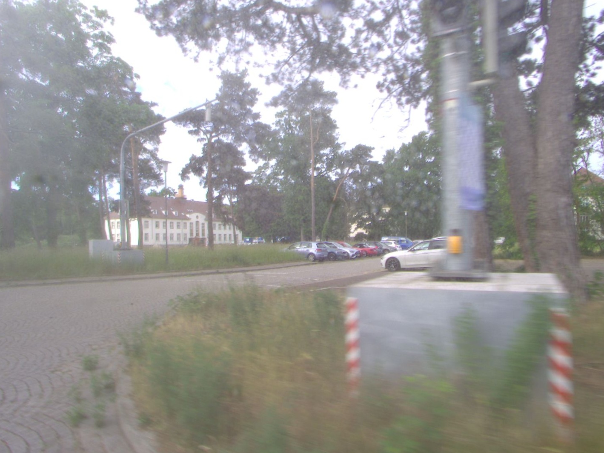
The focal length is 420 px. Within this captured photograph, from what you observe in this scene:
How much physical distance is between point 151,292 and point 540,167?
10.5 m

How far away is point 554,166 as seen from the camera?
6.47 meters

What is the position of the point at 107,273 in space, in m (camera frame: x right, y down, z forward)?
(-8.96, 2.11, 19.12)

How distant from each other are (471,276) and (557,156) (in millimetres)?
4489

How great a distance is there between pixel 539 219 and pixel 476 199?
3.77 metres

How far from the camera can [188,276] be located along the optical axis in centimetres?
1945

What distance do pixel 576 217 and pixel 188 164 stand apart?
34.1 m

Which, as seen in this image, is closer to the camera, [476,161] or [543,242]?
[476,161]

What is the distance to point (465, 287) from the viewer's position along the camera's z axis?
9.73 feet

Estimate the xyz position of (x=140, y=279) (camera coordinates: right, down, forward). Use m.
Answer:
(-6.76, 2.13, 17.31)

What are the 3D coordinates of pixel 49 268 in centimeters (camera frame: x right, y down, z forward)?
(-1130, 181, 1848)

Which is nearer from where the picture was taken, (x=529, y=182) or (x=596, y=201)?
(x=529, y=182)

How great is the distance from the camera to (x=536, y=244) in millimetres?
6461

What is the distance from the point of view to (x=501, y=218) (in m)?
6.16

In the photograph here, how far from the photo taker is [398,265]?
2002 centimetres

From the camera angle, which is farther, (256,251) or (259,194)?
(259,194)

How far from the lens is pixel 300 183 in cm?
8002

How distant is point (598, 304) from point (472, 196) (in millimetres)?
3938

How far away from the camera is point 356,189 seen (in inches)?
3102

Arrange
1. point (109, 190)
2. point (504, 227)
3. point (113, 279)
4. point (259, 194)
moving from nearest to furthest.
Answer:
point (504, 227)
point (113, 279)
point (259, 194)
point (109, 190)

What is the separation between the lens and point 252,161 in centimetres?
3739

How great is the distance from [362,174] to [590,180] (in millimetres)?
52532

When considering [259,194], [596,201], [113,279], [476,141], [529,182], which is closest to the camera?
[476,141]
